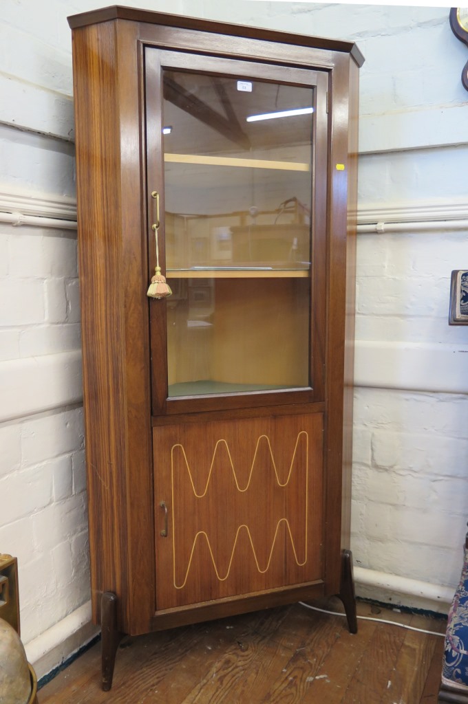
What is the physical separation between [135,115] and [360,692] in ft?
4.52

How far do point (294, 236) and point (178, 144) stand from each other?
0.35m

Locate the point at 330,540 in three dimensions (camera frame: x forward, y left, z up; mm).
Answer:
(1420, -244, -476)

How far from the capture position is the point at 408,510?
163cm

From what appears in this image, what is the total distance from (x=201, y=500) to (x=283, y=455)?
225 mm

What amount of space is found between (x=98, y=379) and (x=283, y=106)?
0.76 meters

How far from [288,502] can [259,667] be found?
417 millimetres

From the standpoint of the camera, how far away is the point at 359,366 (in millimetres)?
1637

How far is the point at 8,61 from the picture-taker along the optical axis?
3.93 feet

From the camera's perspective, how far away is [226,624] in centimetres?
156

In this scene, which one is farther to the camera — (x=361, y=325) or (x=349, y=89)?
(x=361, y=325)

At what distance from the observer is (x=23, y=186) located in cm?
125

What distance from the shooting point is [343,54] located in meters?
1.29

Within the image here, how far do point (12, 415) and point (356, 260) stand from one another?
1.01 m

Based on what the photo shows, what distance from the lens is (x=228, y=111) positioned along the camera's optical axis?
51.9 inches

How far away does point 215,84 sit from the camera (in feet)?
4.13

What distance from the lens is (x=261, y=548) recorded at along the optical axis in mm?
1375

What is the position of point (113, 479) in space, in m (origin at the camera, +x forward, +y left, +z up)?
(1.27, 0.27, -0.29)

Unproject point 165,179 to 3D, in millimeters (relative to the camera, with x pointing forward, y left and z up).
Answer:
(1221, 148, 374)
